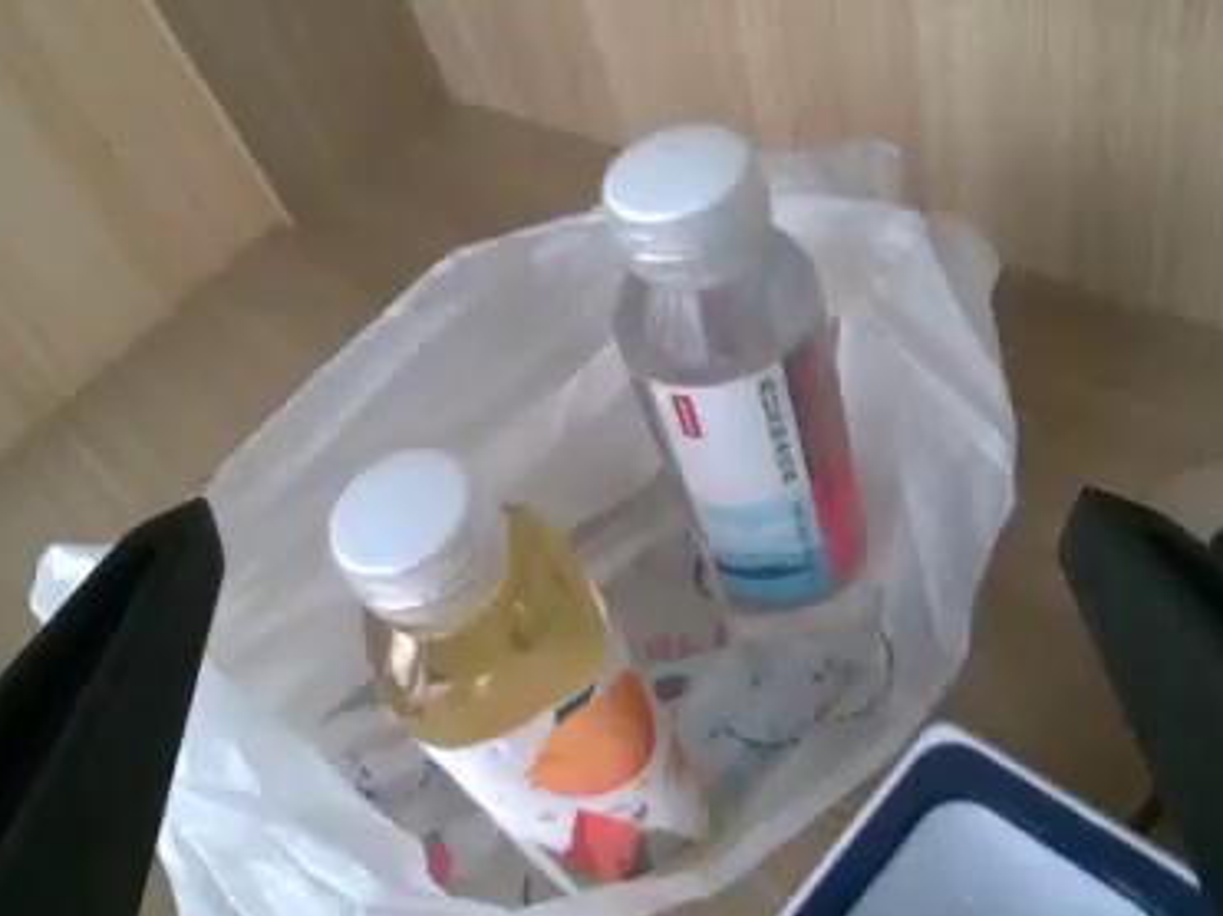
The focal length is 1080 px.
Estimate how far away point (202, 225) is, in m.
0.690
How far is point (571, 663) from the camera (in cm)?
28.9
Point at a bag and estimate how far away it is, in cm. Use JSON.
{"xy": [347, 874], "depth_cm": 31.8}
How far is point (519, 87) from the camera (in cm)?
65.8
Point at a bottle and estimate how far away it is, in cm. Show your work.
Position in the image: (509, 680)
Endpoints: (408, 723), (601, 617)
Apparent span = √((601 − 408)² + (723 − 617)²) = 220 px
Physical span ≈ 5.9 cm
Distance = focal length × physical span / apparent span = 1080 × 5.9 / 220 = 29.0 cm
